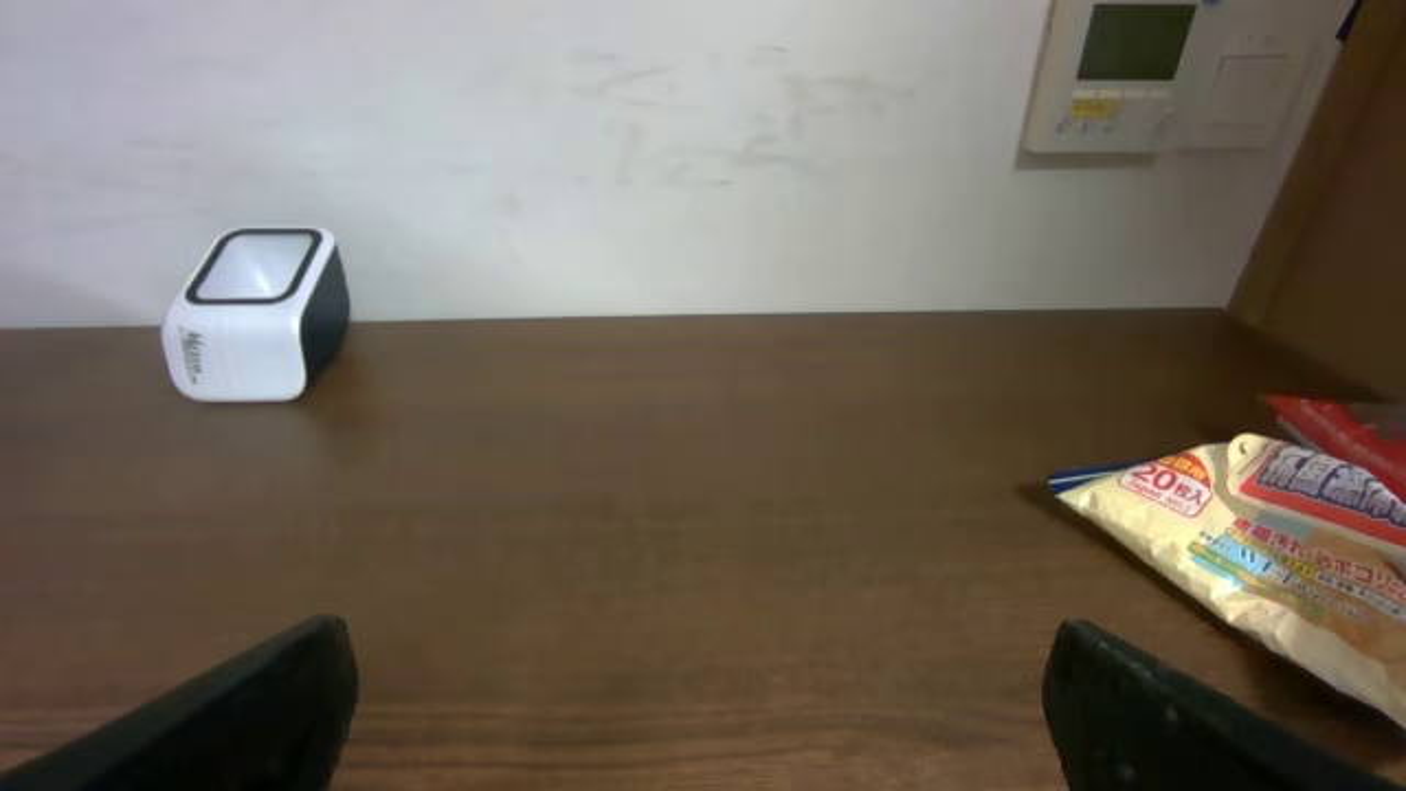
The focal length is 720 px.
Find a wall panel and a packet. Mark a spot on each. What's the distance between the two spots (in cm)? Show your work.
Wall panel: at (1165, 73), depth ≈ 56.3 cm
Packet: at (1242, 539), depth ≈ 33.1 cm
Gap across the image ≈ 34.5 cm
Depth gap = 56.3 - 33.1 = 23.2 cm
Straight-line distance = √(gap across the image² + depth gap²) = √(34.5² + 23.2²) = 41.6 cm
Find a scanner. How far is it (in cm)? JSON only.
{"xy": [255, 313], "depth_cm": 46.8}
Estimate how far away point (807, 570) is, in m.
0.355
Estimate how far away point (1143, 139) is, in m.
0.589
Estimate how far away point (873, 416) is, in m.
0.487
